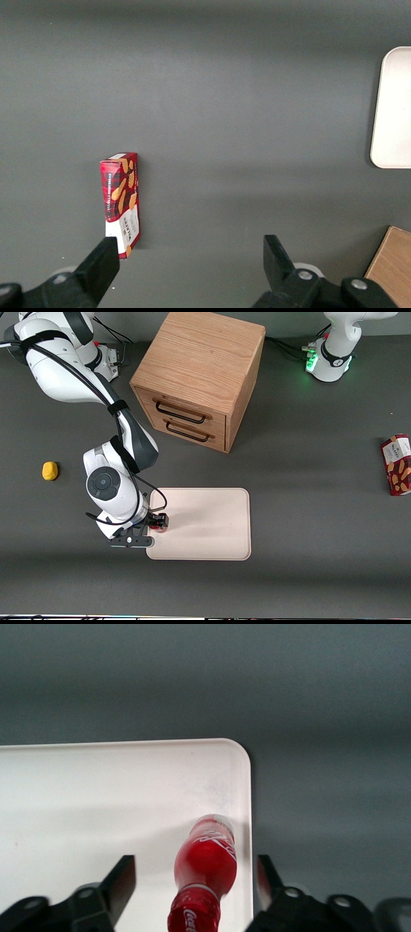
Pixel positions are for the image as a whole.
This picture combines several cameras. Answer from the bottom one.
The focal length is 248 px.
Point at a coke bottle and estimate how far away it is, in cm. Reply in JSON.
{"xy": [207, 870], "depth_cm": 17.1}
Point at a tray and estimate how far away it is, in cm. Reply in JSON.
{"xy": [96, 810], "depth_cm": 31.8}
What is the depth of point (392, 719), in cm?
29.9
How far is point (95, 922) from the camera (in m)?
0.08
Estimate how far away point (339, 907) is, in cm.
9.0
